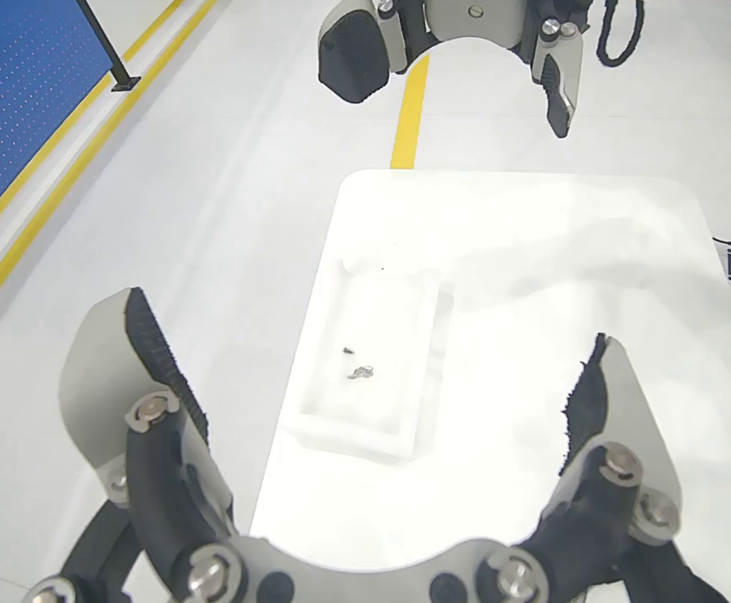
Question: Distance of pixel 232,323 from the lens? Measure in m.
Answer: 1.38m

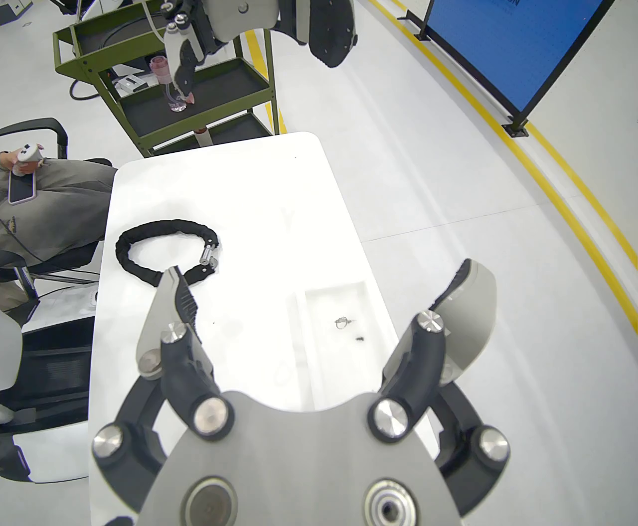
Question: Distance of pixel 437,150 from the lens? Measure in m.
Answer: 1.59m

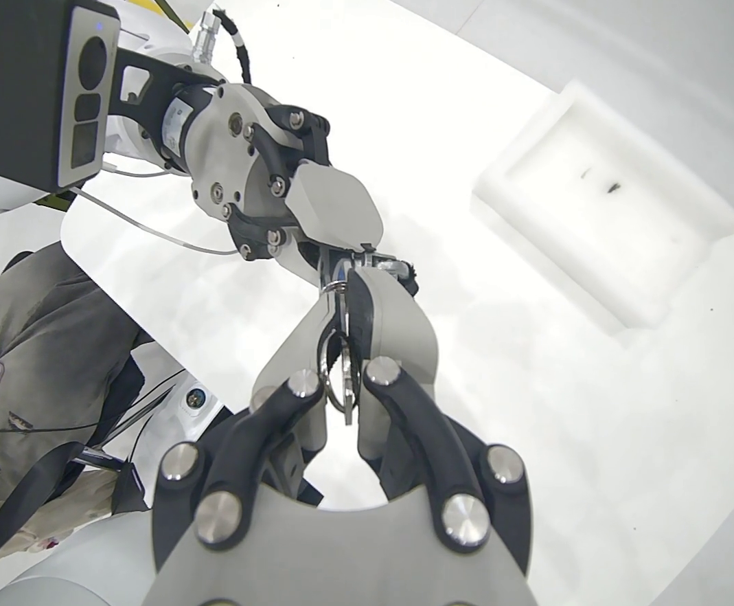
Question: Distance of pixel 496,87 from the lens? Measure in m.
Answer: 0.42m

